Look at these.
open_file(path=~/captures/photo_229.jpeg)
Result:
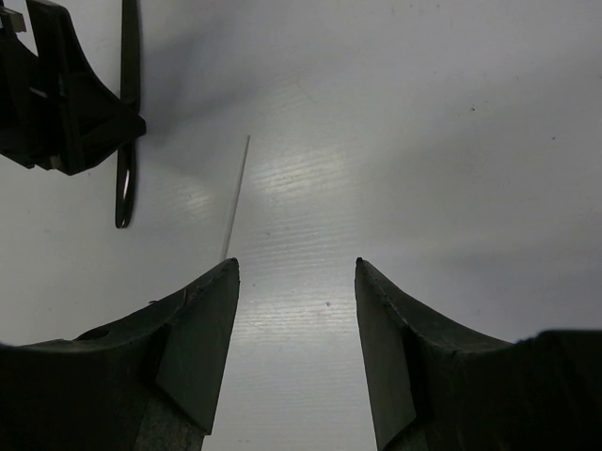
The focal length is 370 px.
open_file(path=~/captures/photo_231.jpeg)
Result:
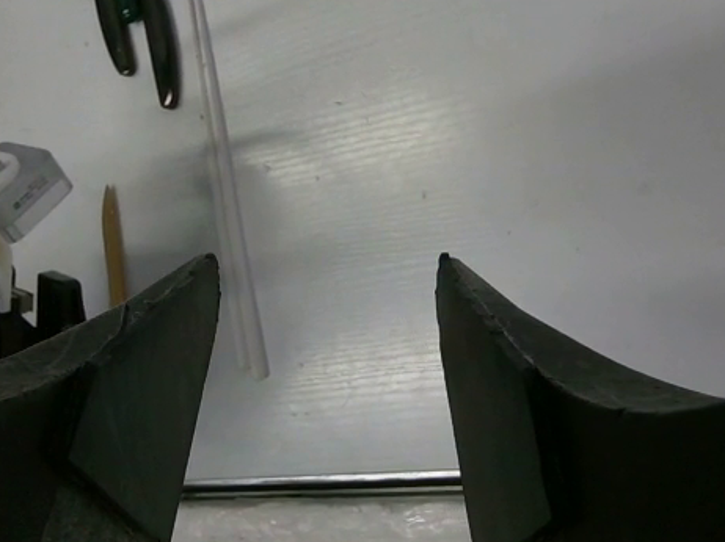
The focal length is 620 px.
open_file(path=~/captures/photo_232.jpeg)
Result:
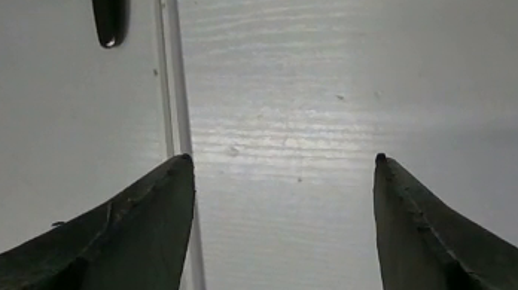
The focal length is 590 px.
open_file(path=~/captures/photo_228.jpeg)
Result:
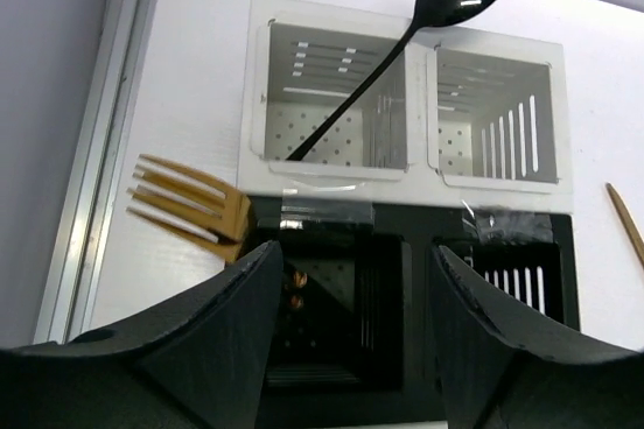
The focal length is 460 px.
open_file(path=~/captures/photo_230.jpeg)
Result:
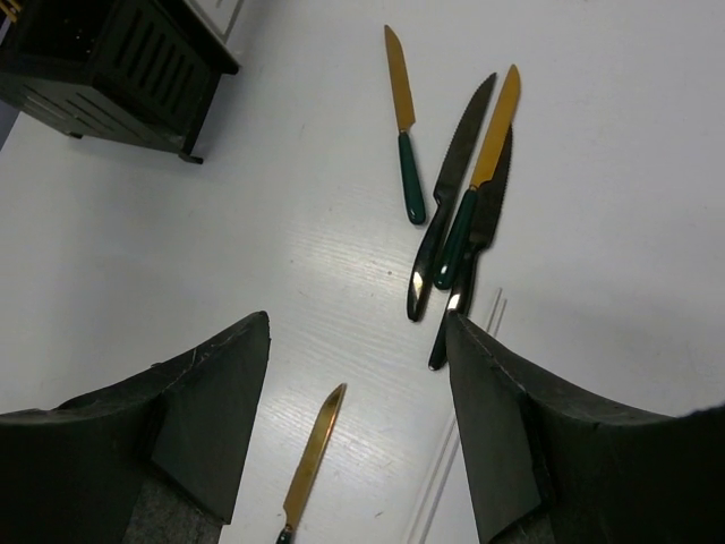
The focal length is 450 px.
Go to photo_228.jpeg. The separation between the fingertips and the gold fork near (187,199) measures 3 inches.
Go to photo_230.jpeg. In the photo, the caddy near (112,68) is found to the left of the gripper.
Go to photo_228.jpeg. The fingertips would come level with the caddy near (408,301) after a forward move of 1 inch.
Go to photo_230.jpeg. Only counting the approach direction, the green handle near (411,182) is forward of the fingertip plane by 8 inches.
